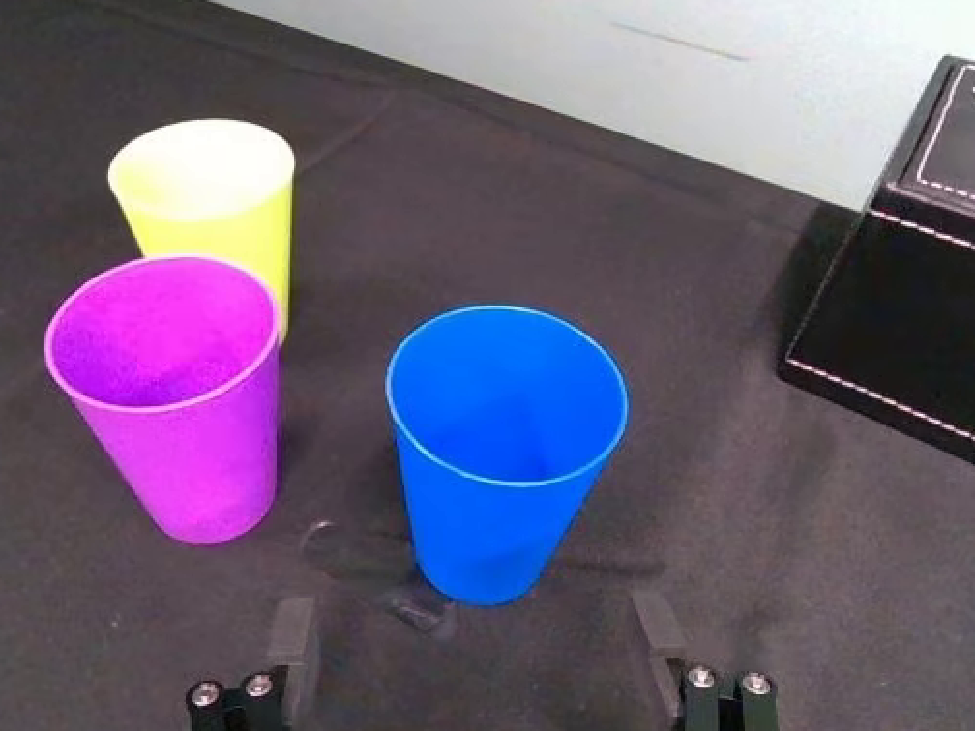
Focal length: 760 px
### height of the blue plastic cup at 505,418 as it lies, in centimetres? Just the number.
8

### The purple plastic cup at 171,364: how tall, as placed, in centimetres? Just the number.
8

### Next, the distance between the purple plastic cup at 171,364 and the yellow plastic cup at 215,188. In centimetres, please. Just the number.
8

